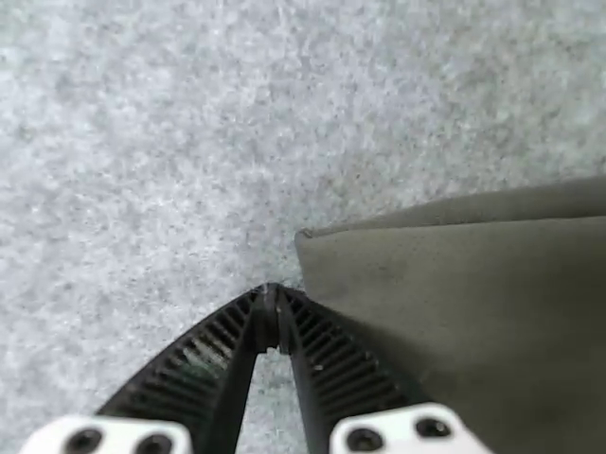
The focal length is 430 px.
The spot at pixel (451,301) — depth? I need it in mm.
112 mm.

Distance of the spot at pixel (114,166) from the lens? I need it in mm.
114 mm.

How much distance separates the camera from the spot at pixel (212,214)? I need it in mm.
116 mm.

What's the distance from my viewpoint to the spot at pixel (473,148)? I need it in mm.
110 mm.

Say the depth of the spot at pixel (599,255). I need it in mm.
106 mm.

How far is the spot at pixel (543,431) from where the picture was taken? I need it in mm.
119 mm.

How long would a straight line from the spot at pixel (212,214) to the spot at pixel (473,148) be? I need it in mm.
70 mm.

